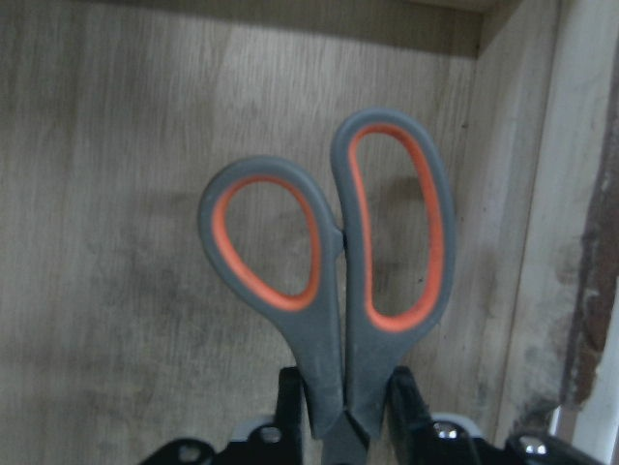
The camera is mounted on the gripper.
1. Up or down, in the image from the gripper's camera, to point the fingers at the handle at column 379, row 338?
up
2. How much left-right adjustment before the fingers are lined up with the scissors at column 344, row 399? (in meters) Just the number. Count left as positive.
0.001
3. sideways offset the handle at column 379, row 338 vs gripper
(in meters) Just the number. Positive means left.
-0.010
